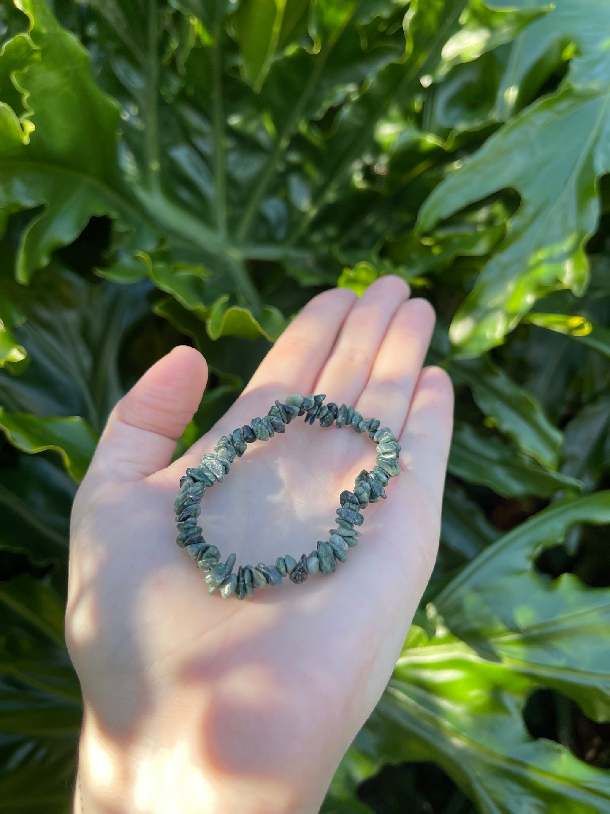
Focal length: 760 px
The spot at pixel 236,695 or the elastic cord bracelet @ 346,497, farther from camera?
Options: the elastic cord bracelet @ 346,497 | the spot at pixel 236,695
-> the elastic cord bracelet @ 346,497
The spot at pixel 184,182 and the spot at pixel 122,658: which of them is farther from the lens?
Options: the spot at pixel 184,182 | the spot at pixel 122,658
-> the spot at pixel 184,182
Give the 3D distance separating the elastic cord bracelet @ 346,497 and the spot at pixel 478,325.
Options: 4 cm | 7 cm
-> 7 cm
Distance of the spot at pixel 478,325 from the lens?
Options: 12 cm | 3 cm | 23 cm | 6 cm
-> 23 cm
